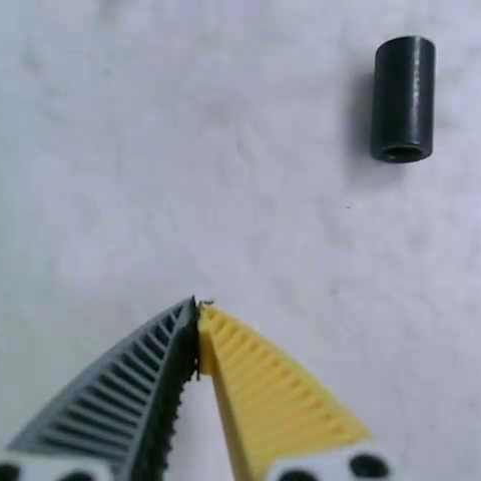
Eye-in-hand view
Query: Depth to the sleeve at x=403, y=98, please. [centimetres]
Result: 13.2
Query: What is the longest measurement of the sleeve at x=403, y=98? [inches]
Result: 1.4
